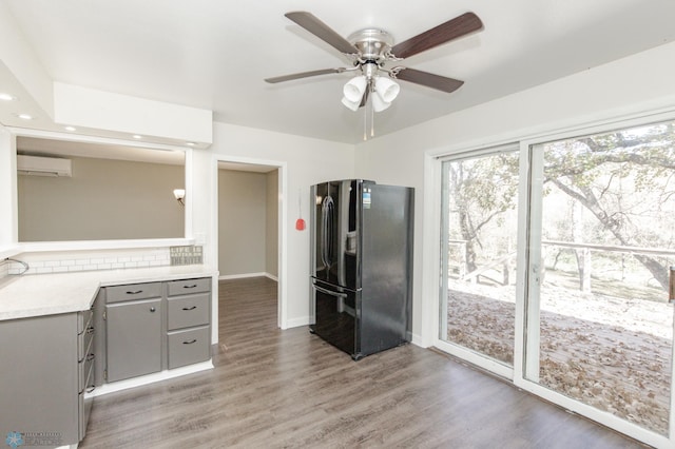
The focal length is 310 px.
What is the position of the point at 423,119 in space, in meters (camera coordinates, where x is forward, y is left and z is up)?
(3.30, -0.90, 1.10)

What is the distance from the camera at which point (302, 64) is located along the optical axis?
84.0 inches

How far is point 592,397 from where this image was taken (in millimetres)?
2268

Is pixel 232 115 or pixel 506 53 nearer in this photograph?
pixel 506 53

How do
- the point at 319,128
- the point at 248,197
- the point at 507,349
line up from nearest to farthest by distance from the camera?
the point at 507,349 < the point at 319,128 < the point at 248,197

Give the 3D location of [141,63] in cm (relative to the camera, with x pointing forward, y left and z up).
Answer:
(213, 133, 109)

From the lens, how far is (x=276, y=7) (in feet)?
5.09

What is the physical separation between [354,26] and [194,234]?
256 centimetres

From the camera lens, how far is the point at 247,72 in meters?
2.25

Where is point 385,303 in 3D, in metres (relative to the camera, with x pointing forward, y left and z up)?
(3.29, -0.50, -0.82)

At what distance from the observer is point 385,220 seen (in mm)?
3258

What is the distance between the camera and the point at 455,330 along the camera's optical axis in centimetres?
332

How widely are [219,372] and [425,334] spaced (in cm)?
209

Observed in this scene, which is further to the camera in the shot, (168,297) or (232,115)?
(232,115)

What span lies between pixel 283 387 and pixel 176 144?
2507 mm

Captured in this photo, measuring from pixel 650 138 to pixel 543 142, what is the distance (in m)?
0.61

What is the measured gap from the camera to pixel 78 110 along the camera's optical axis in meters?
2.47

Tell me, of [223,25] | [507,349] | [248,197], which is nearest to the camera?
[223,25]

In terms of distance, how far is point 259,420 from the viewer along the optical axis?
7.14ft

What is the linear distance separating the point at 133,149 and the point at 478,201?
3414 mm

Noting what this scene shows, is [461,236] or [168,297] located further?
[461,236]

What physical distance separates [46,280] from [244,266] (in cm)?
463

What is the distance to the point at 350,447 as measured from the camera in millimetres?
1929
